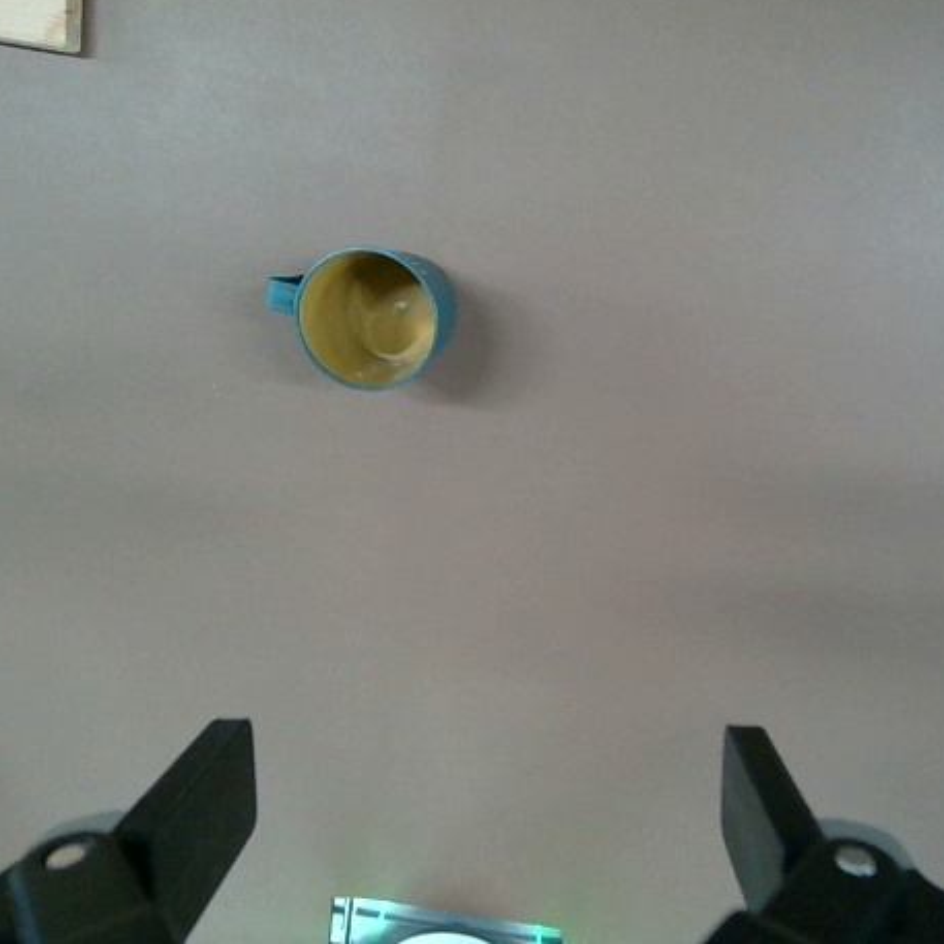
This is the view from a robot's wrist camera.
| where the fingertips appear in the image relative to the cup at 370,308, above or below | below |
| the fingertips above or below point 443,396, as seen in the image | below |
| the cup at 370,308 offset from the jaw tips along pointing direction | 15.6 inches |
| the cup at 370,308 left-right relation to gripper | left |
